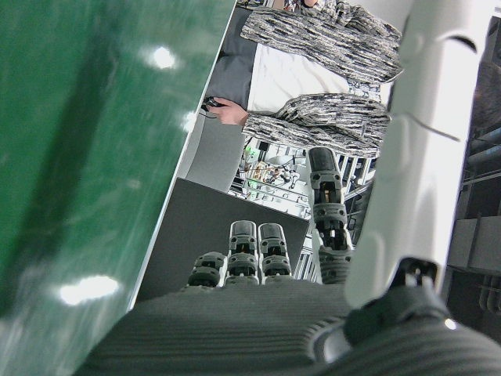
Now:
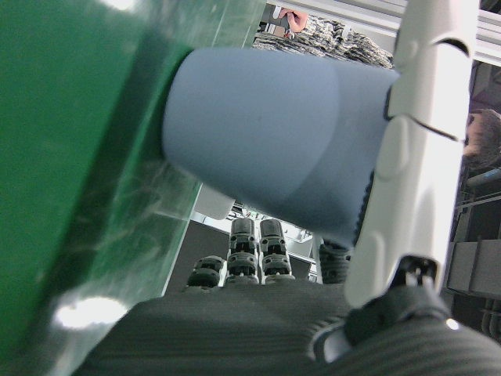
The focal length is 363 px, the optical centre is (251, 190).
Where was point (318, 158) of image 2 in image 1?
moved
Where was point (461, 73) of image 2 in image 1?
moved
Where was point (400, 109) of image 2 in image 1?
moved
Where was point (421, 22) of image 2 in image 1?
moved
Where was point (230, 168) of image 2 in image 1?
moved
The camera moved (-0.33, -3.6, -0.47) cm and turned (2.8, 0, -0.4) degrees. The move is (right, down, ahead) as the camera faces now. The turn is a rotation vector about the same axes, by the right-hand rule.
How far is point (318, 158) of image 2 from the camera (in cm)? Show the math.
Match in image 1: it moved, so can't triangulate
Estimated depth ≈ 13.4 cm
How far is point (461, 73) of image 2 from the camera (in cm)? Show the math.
Match in image 1: it moved, so can't triangulate
Estimated depth ≈ 8.6 cm
